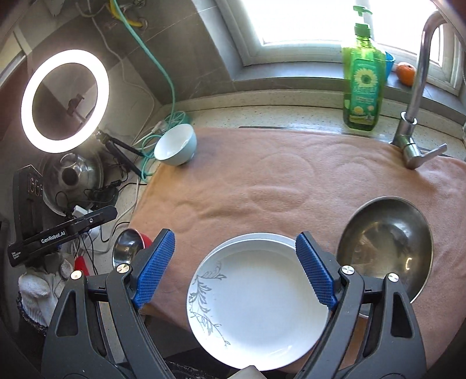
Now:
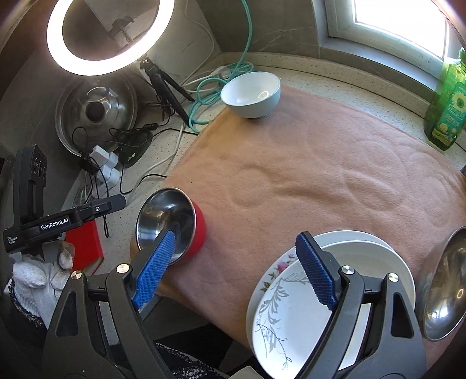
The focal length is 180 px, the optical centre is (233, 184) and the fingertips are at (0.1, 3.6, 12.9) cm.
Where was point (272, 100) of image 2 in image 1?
[188, 148]
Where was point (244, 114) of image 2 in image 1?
[173, 163]
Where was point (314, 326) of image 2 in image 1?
[242, 314]
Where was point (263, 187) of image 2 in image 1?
[191, 216]
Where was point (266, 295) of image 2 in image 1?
[190, 289]
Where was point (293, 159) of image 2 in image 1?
[209, 190]
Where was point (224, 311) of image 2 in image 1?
[181, 313]
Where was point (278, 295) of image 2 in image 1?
[202, 289]
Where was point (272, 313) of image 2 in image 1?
[202, 304]
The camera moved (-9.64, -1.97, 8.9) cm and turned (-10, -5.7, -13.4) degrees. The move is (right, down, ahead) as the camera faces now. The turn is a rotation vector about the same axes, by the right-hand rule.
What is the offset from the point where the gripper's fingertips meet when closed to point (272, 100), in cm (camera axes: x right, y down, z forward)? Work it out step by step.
Same point in image 1: (188, 148)
Lens distortion: too large to triangulate
Depth by eye ≈ 26.8 cm
Right of the camera ≈ 6.3 cm
Down from the camera ≈ -13.8 cm
Offset = (right, down, depth) - fingertips = (6.3, -13.8, 26.8) - (0.1, 3.6, 12.9) = (6.2, -17.4, 13.9) cm
Between the fingers? no
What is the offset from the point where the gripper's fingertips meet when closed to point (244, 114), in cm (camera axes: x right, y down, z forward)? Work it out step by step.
Same point in image 1: (173, 163)
Lens distortion: too large to triangulate
Depth by eye ≈ 29.0 cm
Right of the camera ≈ 1.8 cm
Down from the camera ≈ -11.9 cm
Offset = (right, down, depth) - fingertips = (1.8, -11.9, 29.0) - (0.1, 3.6, 12.9) = (1.7, -15.5, 16.1) cm
Between the fingers? no
